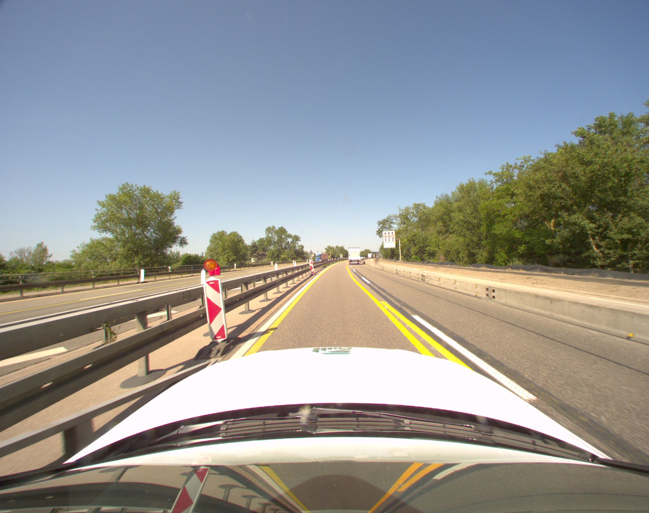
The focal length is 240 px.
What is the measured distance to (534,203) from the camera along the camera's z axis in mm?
16933

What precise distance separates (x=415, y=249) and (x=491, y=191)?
26.3 m

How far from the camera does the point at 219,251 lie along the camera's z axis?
53.9 metres

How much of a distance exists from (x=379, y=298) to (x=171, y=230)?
34.0 m

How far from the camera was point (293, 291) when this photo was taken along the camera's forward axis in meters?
11.0

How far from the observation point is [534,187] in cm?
1725

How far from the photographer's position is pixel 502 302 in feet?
24.4

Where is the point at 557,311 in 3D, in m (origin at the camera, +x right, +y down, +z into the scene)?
(5.29, 1.29, 5.61)

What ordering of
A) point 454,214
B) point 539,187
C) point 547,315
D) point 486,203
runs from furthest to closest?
point 454,214 > point 486,203 > point 539,187 > point 547,315

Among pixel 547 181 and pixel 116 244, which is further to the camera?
pixel 116 244

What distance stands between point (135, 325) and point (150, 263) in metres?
33.5

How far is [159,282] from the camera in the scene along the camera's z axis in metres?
22.6

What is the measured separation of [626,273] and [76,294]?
31336mm

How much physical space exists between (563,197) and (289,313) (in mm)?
18974

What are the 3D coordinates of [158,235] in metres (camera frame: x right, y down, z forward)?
(-22.94, -2.65, 32.74)

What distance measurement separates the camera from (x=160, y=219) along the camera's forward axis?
107ft

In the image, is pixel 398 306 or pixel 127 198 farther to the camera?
pixel 127 198

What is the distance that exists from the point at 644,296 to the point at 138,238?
44.8m

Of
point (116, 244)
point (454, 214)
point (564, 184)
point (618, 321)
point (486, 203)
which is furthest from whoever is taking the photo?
point (454, 214)

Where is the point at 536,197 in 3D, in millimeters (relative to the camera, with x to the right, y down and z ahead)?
(16462, -4521, 19228)

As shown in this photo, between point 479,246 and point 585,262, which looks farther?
point 479,246

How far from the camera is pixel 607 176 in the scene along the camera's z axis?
13247 millimetres

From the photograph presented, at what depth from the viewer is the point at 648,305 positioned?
6873 mm
